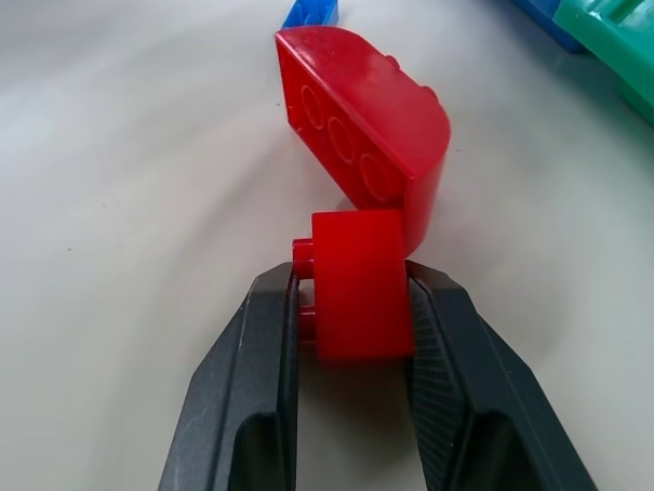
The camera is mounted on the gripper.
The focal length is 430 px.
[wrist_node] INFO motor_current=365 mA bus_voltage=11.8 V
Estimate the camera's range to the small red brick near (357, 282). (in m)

0.084 m

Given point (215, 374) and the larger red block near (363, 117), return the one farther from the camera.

The larger red block near (363, 117)

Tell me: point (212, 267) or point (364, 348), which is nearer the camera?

Point (364, 348)

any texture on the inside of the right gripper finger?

Yes, it has a row of fine parallel ridges.

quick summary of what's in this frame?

A dark two-finger gripper is closed around a small red brick on a white surface, with a curved red brick touching it and some blue and green pieces near the top edge.

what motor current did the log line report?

365 mA

